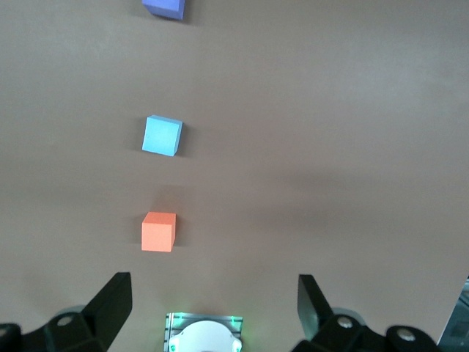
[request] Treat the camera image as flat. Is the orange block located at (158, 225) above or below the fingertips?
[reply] Above
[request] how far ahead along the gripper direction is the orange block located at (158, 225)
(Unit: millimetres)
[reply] 410 mm
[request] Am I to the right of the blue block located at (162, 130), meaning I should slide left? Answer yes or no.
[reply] Yes
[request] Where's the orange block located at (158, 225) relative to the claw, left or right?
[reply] Left
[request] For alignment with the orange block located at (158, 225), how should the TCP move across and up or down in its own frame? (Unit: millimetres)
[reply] Left 144 mm and down 87 mm
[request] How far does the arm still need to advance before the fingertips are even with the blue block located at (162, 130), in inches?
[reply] 14.7 in
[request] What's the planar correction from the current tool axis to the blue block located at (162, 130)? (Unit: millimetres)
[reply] Left 122 mm and up 104 mm
